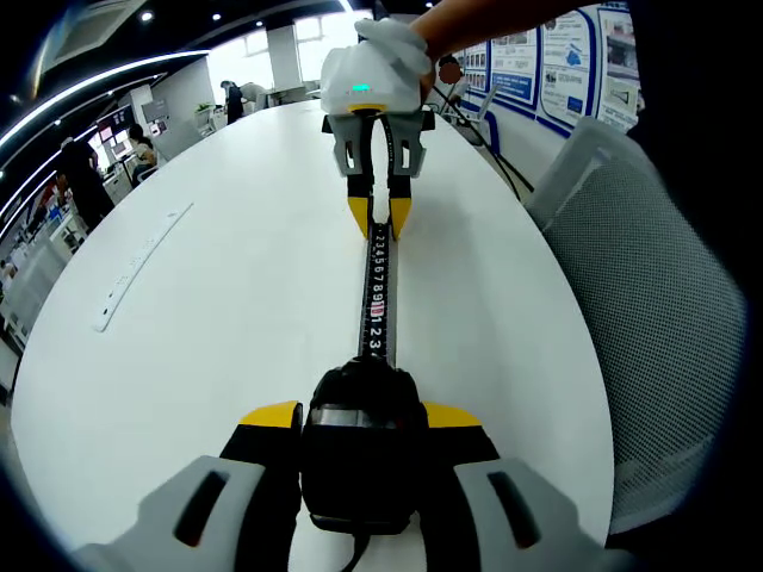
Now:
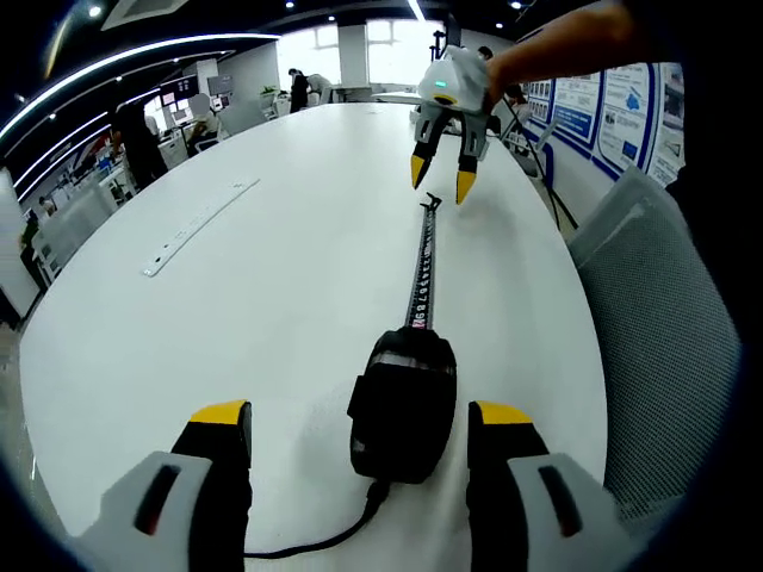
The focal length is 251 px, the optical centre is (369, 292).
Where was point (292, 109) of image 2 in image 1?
[229, 122]
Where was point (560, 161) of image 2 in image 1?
[505, 126]
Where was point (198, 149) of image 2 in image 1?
[140, 181]
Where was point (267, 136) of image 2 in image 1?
[201, 156]
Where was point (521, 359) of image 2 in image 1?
[498, 351]
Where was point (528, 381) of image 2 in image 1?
[511, 376]
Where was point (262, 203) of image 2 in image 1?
[196, 228]
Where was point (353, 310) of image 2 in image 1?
[297, 334]
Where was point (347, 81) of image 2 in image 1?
[280, 84]
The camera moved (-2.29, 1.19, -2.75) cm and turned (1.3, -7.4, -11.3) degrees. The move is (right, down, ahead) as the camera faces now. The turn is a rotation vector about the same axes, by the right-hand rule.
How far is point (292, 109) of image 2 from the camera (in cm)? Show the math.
Match in image 1: (229, 122)
Lens distortion: too large to triangulate
Depth ≈ 361.5 cm
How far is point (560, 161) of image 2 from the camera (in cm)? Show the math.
Match in image 1: (505, 126)
Lens distortion: too large to triangulate
Depth ≈ 192.1 cm
